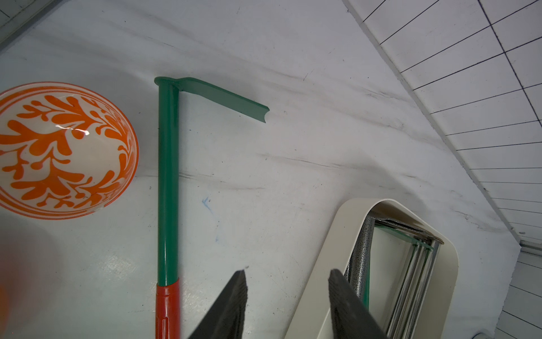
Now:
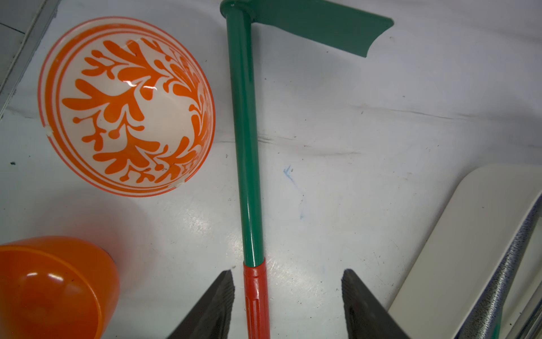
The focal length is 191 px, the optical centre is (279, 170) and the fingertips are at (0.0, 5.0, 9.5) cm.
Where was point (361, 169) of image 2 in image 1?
[266, 200]
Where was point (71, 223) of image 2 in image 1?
out of view
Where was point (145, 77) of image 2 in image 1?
[79, 121]
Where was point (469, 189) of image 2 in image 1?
[341, 215]
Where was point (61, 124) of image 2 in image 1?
out of view
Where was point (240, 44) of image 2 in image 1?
[168, 105]
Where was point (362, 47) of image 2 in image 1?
[260, 117]
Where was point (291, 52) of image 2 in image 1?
[212, 113]
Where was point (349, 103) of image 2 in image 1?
[256, 151]
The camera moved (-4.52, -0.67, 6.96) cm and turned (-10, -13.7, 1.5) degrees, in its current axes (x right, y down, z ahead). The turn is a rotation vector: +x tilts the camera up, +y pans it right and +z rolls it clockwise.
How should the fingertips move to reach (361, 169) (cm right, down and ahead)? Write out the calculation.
In image 1: (266, 200)
Lens distortion: small
With the camera's turn undone = (266, 200) rotated by (10, 13.7, -1.5) degrees = (312, 166)
Parallax in x = 312 − 361 = -49 px
Pixels from centre = 312 − 279 = 33 px
Depth = (focal length × move right − pixels from centre × move ahead) ÷ parallax = (191 × (-4.52) − 33 × 6.96) ÷ (-49) = (-863.32 − 229.68) ÷ (-49) = -1093 ÷ (-49) = 22.3 cm
Right of the camera = (x − centre x) × depth ÷ focal length = (361 − 279) × 22.3 ÷ 191 = 9.6 cm
Down from the camera = (y − centre y) × depth ÷ focal length = (169 − 170) × 22.3 ÷ 191 = -0.1 cm
From the fingertips = (right, down, depth) − fingertips = (9.6, -0.1, 22.3) − (0.0, 5.0, 9.5) = (9.6, -5.1, 12.8) cm
Would the fingertips close on that exact spot? no
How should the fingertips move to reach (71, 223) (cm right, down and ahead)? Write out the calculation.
In image 1: out of view, so can't triangulate
Estimated depth ≈ 19.1 cm
Right of the camera ≈ -21.0 cm
Down from the camera ≈ 5.0 cm
From the fingertips = (right, down, depth) − fingertips = (-21.0, 5.0, 19.1) − (0.0, 5.0, 9.5) = (-21.0, 0.0, 9.6) cm
Would the fingertips close on that exact spot? no
